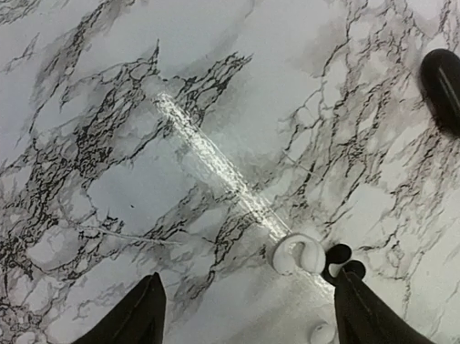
**Which side of centre would the small white earbud located at (312,259) appear on in a copy of this photo wrongly mirrored left-to-right once, right or left?
A. right
B. left**
B

**If someone blew on the black case located at (453,94) from the side facing away from the middle of the photo, which way would it drift in the image, right or left?
A. right
B. left**
B

